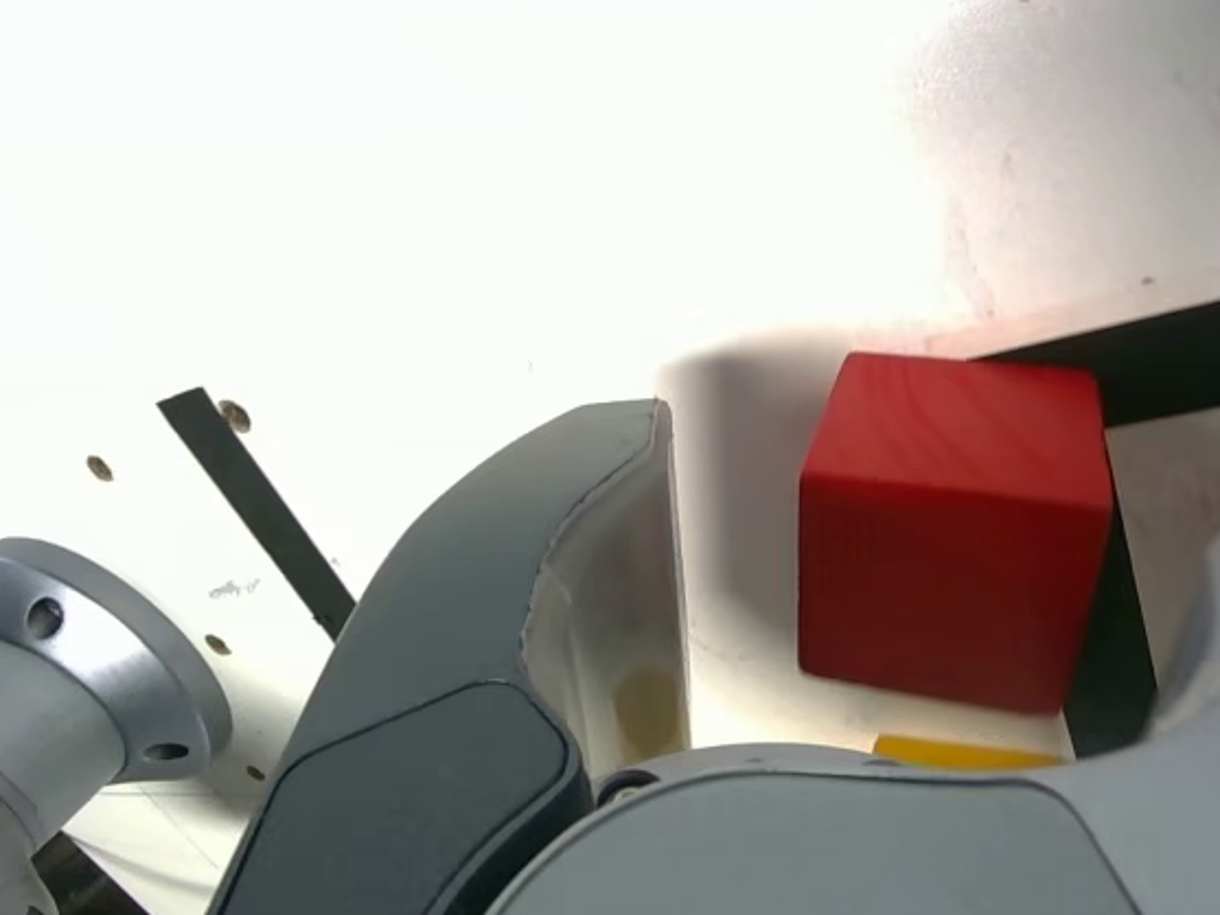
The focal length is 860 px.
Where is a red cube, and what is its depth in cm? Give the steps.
Pixel: (958, 476)
Edge pixels: (799, 499), (1102, 550)
Apparent size = sqrt((1102 - 799)**2 + (550 - 499)**2) = 307 px
Actual size ~ 3.8 cm
Distance from the camera = focal length * actual size / apparent size = 860 * 3.8 / 307 = 10.6 cm
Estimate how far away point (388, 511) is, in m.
0.21
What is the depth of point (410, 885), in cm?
6.2
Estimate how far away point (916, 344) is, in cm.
14.5
